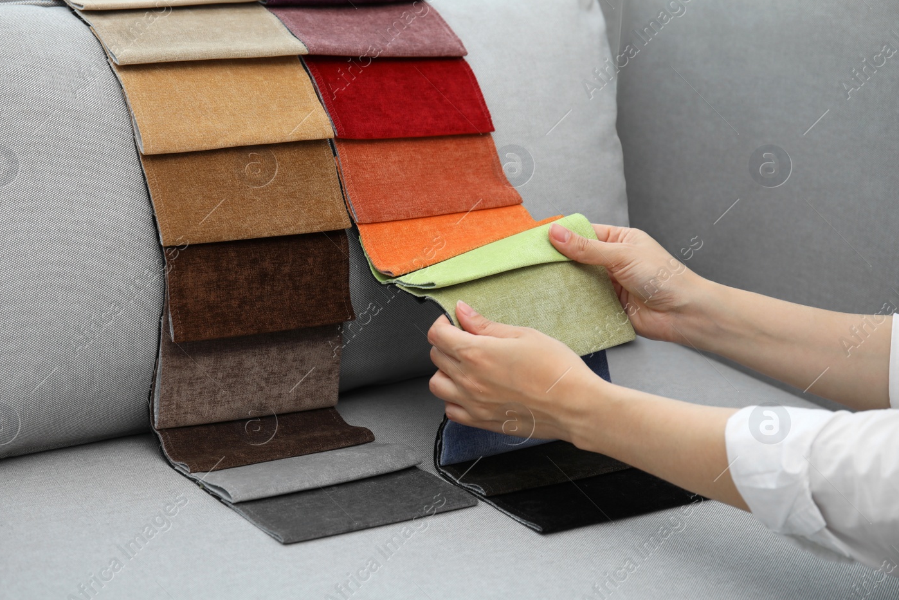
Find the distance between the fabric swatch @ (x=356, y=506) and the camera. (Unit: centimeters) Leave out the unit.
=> 98.4
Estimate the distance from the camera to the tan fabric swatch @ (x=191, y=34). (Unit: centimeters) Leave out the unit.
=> 107.3
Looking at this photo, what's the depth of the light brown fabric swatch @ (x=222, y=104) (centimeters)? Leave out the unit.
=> 105.5
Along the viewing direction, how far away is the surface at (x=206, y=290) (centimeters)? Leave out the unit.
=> 102.8
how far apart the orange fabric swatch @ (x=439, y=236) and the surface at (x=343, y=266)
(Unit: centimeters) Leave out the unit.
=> 9.4
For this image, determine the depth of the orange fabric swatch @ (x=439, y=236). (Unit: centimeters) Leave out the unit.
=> 111.2
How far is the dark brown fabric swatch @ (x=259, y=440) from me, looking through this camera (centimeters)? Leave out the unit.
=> 106.0
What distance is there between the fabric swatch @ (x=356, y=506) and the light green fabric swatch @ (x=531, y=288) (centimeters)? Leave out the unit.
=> 23.0
